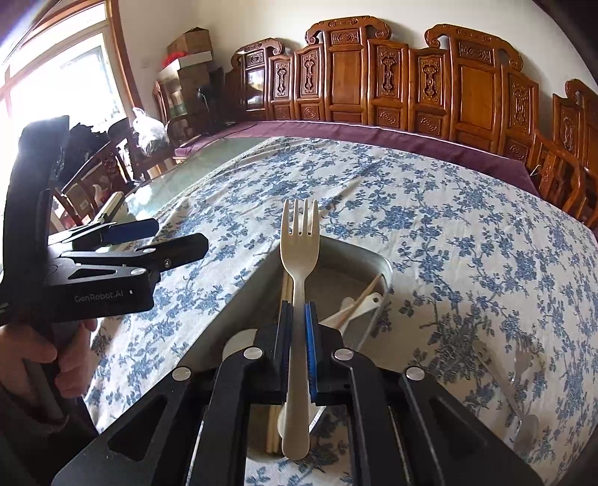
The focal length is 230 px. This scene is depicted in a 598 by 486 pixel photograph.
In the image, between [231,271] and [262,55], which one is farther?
[262,55]

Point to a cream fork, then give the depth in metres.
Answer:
(299, 258), 0.143 metres

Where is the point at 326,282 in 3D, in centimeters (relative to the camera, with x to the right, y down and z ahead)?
(3.3, 3.4, 26.2)

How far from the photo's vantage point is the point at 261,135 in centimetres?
113.0

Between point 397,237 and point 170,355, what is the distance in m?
0.330

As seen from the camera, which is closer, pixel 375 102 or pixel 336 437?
pixel 336 437

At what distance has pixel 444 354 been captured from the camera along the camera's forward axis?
0.178m

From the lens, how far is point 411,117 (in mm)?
893

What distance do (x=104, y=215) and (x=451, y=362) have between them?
27.22 inches

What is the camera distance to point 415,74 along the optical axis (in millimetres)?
759

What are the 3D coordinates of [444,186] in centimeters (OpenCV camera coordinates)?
(28.6, -12.9, 37.1)

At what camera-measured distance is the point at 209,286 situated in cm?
29.0

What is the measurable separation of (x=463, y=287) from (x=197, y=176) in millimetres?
655

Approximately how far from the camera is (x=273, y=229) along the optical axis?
0.348 metres

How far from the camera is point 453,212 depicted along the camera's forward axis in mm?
317

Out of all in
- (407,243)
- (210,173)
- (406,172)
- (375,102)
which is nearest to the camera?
(407,243)

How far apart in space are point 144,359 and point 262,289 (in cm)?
18.4

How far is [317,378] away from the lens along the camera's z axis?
0.230 ft
